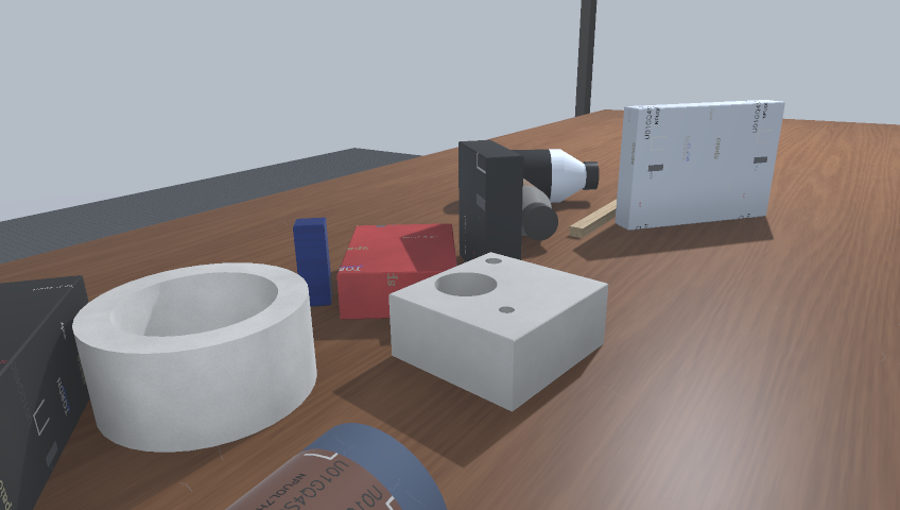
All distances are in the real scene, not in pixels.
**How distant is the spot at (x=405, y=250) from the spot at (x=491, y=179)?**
approximately 7.5 cm

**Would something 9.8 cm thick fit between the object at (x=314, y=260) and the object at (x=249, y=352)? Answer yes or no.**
no

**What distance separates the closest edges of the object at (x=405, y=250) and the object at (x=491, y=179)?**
approximately 0.9 cm

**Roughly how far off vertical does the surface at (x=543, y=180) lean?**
approximately 4 degrees

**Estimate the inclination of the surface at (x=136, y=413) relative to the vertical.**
approximately 0 degrees

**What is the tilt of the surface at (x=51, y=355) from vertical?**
approximately 0 degrees

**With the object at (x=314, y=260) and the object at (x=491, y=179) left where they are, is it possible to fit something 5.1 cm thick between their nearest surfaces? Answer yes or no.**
yes

